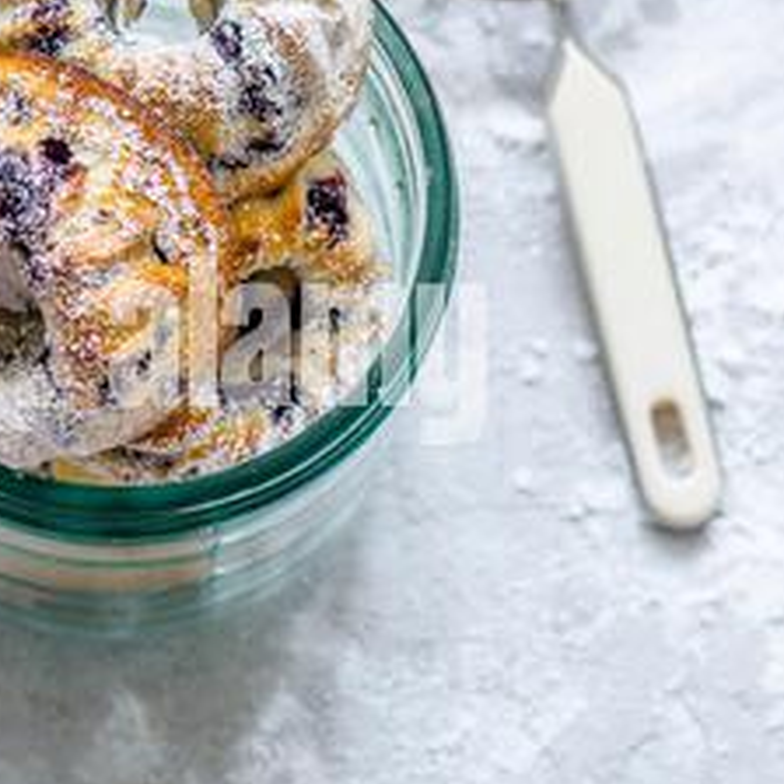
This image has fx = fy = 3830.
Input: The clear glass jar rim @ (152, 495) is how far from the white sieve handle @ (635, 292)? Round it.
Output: roughly 15 cm
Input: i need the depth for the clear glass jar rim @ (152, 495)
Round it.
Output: roughly 62 cm
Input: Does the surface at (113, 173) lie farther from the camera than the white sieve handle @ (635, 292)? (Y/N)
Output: N
